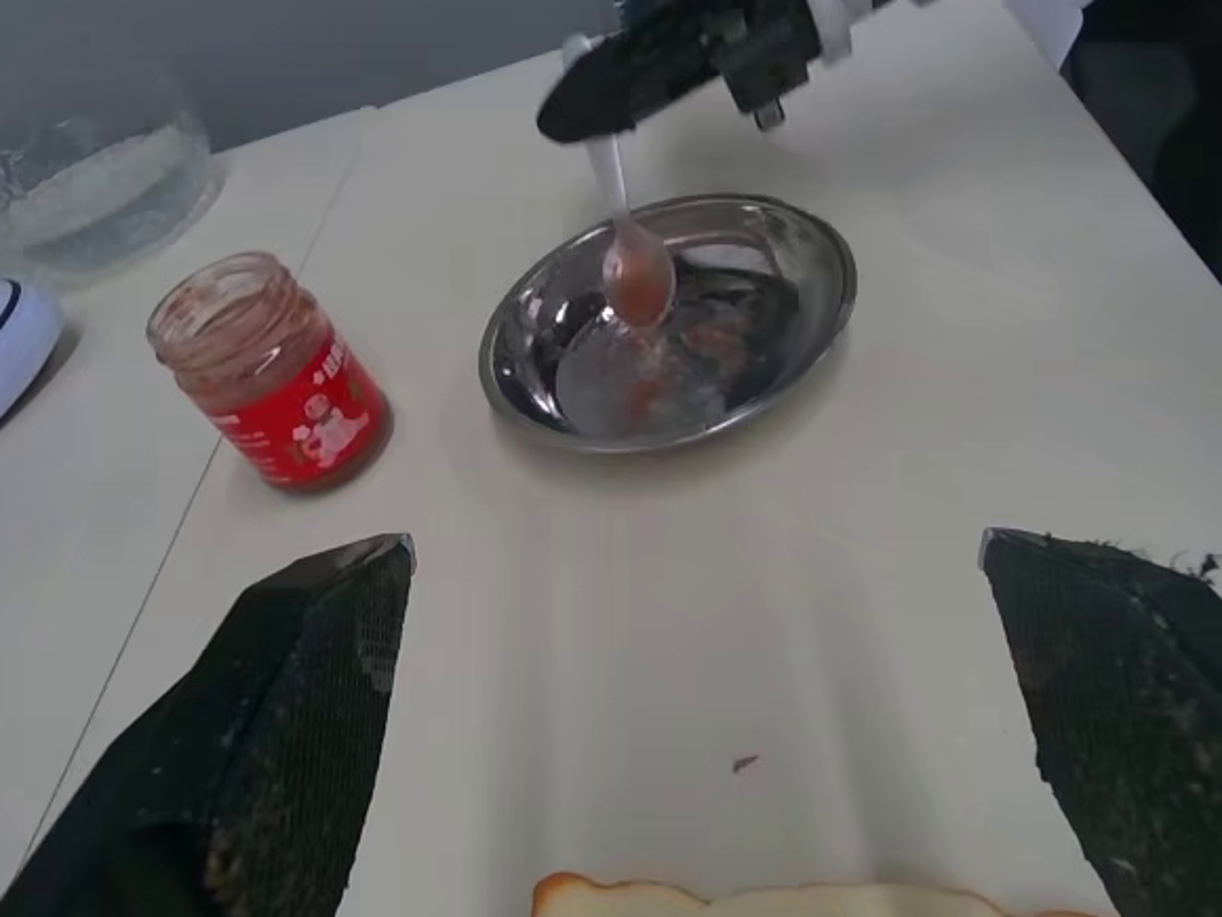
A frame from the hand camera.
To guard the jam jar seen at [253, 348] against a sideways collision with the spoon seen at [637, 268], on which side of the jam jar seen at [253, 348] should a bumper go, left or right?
right
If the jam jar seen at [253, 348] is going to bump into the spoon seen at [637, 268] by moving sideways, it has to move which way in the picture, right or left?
right
